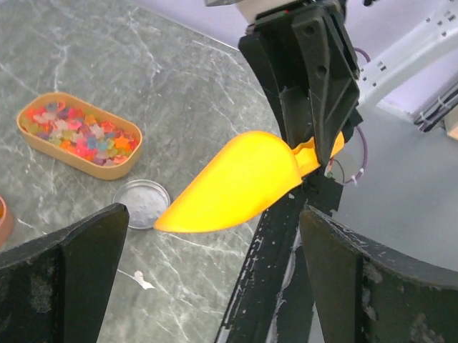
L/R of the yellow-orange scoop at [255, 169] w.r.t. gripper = right
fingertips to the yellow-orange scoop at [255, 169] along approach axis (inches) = 1.5
